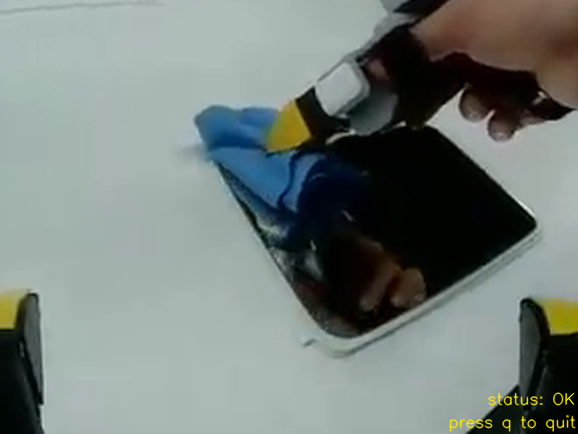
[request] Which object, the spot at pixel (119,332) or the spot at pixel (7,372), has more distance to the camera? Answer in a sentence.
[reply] The spot at pixel (119,332) is more distant.
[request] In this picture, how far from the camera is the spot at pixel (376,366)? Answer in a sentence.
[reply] Its depth is about 0.230 m.
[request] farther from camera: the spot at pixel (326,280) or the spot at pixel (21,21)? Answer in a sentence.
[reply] I'd go with the spot at pixel (21,21).
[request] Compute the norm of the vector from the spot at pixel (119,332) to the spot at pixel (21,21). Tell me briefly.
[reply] Around 0.499 m.
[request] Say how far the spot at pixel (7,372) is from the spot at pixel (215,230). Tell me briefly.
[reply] About 0.212 m, straight-line.
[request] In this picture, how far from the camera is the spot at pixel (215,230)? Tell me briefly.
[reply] 0.283 m from the camera.
